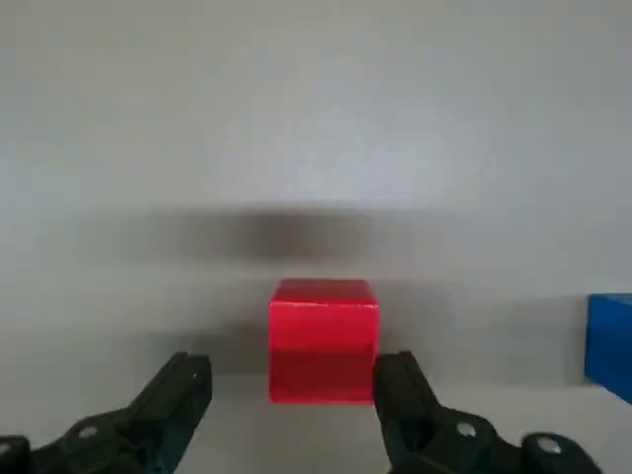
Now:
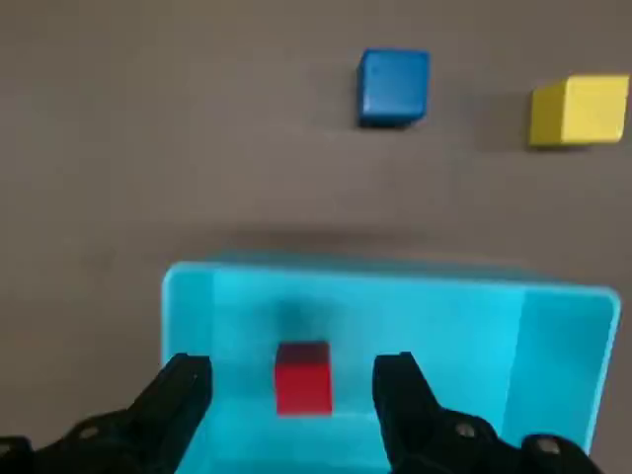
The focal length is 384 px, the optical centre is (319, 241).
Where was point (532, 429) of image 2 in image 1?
out of view
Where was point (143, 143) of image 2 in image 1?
[267, 419]
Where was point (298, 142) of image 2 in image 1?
[501, 410]
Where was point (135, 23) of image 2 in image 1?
[260, 250]
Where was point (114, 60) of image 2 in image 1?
[225, 304]
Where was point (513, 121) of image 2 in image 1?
out of view
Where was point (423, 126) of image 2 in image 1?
out of view
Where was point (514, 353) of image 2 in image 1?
out of view
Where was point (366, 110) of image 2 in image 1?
out of view
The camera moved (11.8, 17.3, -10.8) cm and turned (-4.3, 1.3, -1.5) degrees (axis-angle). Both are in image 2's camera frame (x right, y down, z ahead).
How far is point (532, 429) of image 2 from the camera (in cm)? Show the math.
Match in image 1: out of view, so can't triangulate
Depth ~ 34.5 cm
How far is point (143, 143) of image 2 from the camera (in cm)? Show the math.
Match in image 1: (267, 419)
Lens distortion: small
With the camera's turn undone = (267, 419) rotated by (4.3, -1.3, 1.5) degrees = (256, 384)
Disparity in y = 384 - 143 = 241 px
Pixels from centre = 384 - 241 = 143 px
Depth = (focal length * move down - pixels from centre * move ahead) / disparity = (384 * 17.3 - 143 * (-10.8)) / 241 = (6643.2 - (-1544.4)) / 241 = 8187.6 / 241 = 34.0 cm
